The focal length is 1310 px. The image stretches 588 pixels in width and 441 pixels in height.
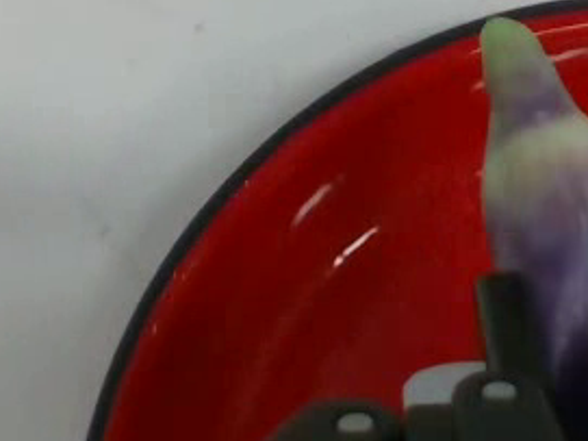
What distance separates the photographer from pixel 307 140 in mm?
262

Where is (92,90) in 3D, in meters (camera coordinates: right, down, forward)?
(-0.046, -0.030, 0.301)

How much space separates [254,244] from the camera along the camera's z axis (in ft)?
0.871

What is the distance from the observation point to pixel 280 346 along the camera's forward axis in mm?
278

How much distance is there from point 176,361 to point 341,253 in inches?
1.65

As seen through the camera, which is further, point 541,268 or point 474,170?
point 474,170

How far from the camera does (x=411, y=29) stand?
0.967ft

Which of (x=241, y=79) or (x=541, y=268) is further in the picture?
(x=241, y=79)

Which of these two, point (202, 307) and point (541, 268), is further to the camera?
point (202, 307)

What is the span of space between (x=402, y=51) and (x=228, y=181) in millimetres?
45

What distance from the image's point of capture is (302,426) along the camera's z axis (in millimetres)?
146

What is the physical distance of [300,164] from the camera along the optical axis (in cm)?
26.2

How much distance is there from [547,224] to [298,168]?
0.082 m

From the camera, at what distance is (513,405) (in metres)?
0.146

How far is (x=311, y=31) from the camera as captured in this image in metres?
0.298

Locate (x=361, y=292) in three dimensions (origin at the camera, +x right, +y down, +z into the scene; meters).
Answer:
(0.014, 0.015, 0.280)

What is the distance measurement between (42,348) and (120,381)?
42 millimetres

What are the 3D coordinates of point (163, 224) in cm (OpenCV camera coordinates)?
(-2.9, 0.1, 29.4)

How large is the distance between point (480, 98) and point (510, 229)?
7.6 cm

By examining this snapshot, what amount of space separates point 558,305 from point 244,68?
132 millimetres

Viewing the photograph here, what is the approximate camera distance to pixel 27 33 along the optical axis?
305 millimetres
